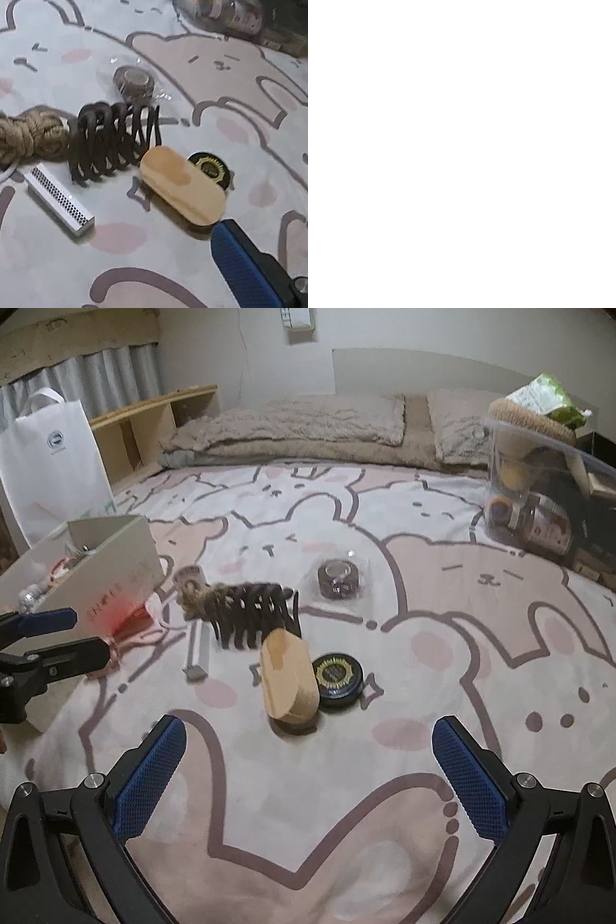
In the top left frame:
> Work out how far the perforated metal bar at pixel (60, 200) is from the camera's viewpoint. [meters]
I'd estimate 0.217 m.
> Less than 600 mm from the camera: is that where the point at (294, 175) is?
yes
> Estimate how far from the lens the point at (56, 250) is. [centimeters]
Roughly 20.8 cm from the viewpoint.
